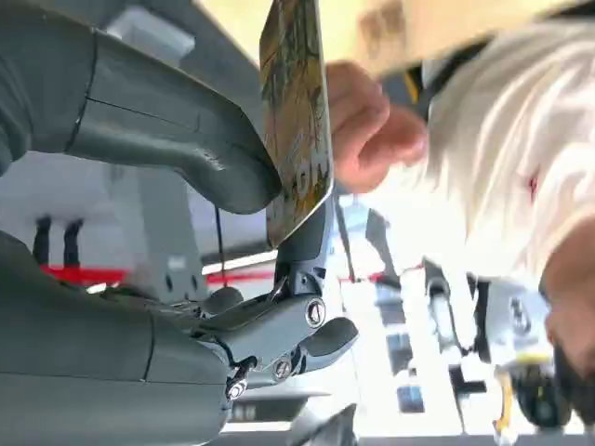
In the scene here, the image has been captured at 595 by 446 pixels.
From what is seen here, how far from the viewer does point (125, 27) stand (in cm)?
131.3

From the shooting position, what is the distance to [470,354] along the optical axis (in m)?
1.799

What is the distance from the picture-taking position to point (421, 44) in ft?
1.746

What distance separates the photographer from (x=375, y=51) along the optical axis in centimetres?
52.9

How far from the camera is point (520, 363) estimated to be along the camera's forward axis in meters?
1.639

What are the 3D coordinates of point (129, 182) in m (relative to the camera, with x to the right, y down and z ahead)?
(-0.526, -0.126, 1.224)

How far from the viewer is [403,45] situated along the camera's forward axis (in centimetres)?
52.8

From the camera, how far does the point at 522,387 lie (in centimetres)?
171.0

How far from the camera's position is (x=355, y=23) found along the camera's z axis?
0.470 meters

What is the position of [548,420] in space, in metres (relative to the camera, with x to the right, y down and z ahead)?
(1.024, 0.812, 1.699)
